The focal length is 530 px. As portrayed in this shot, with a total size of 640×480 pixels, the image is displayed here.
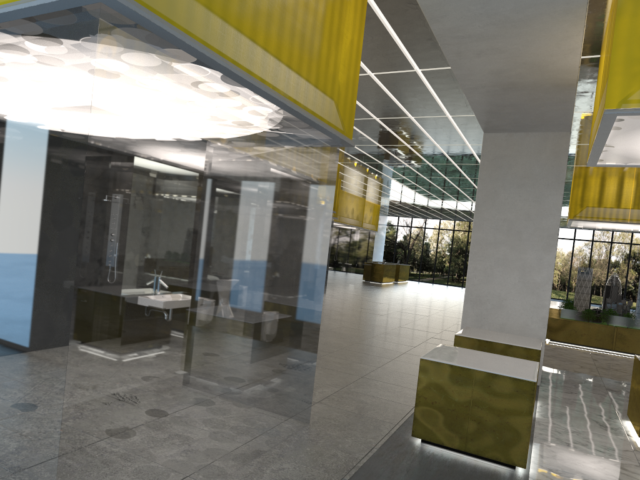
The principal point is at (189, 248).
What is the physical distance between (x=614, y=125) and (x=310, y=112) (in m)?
3.40

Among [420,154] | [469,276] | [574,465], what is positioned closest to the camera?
[574,465]

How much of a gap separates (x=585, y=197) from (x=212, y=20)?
59.6ft

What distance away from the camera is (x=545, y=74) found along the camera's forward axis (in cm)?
798

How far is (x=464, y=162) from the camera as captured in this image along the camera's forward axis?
18794mm

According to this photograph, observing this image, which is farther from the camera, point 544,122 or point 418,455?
point 544,122

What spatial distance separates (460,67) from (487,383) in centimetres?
467

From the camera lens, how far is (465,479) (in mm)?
6073

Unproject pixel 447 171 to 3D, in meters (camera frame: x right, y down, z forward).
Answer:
(10.23, -3.05, 21.22)

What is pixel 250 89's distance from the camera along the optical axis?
497cm

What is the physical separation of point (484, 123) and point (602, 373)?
746cm

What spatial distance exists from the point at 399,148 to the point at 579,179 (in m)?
5.89

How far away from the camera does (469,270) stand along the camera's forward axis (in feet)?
39.7

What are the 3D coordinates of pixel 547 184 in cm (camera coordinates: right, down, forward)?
(757, -135, 1131)

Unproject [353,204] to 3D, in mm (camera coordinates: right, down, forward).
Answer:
(10446, -2780, 34142)

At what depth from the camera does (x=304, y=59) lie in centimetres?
573

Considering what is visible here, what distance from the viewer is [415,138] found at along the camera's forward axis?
15783 mm

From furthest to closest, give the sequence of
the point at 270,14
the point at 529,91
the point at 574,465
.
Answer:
the point at 529,91 → the point at 574,465 → the point at 270,14

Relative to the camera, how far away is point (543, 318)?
1128 centimetres

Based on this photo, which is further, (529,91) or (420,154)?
(420,154)

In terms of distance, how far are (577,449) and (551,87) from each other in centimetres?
550

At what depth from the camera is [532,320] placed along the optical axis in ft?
37.4

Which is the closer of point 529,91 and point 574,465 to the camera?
point 574,465
